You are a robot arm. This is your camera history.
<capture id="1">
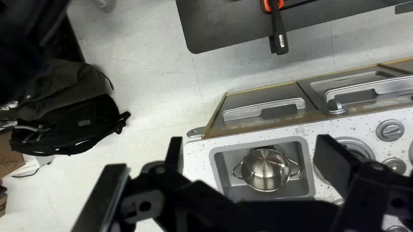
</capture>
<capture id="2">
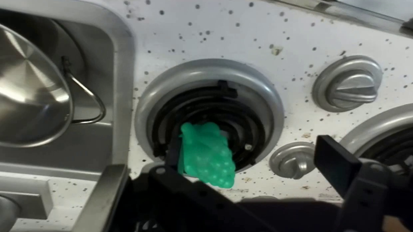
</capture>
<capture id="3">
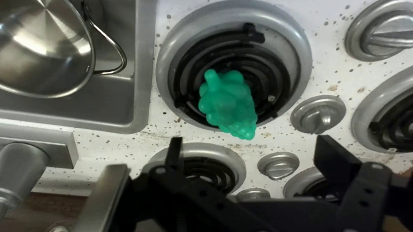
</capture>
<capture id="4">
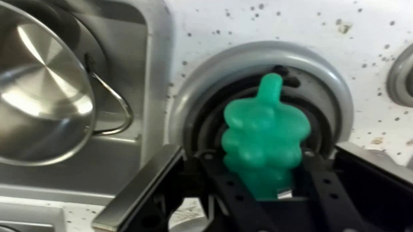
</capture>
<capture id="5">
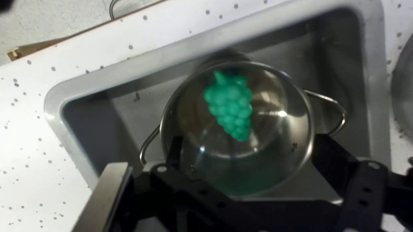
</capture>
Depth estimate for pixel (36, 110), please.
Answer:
21.1 centimeters
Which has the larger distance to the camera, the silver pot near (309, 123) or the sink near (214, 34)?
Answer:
the silver pot
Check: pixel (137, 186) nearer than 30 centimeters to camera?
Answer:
yep
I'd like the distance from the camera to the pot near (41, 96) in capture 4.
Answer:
23.1 centimeters
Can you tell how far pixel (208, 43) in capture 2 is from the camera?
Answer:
17.8 centimeters
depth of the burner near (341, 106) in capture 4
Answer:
16.3 centimeters
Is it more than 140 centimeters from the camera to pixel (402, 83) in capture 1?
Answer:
nope
